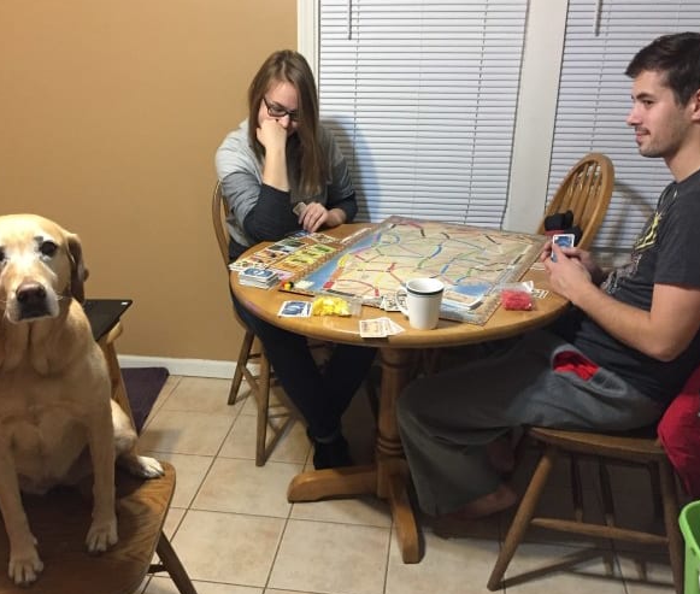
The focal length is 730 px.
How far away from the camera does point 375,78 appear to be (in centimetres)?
258

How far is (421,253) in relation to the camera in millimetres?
2173

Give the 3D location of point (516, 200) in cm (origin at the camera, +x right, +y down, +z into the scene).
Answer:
(58, -34, 264)

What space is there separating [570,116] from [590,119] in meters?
0.07

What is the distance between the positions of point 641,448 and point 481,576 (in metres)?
0.56

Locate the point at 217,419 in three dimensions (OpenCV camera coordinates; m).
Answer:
(-0.50, 0.46, 2.71)

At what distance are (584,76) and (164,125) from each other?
1476 mm

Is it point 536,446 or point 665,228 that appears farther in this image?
point 536,446

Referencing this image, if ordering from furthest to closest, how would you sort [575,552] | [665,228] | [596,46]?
[596,46]
[575,552]
[665,228]

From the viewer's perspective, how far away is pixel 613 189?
251cm

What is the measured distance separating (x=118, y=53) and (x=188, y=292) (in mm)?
921

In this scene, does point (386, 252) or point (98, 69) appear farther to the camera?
point (98, 69)

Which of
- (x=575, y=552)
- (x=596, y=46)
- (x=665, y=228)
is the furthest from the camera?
(x=596, y=46)

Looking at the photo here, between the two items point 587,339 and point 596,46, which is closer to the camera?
point 587,339

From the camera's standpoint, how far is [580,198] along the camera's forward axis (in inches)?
95.7

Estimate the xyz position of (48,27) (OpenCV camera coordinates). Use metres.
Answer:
(-1.09, -0.98, 2.64)

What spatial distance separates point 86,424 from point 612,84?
1.97 m

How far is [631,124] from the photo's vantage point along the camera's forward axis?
5.78ft

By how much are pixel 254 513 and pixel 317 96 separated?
136cm

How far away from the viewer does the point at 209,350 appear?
3.00 m

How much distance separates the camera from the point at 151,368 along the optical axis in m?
3.04

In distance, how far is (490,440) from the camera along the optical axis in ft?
6.29

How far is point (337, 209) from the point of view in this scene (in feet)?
8.23
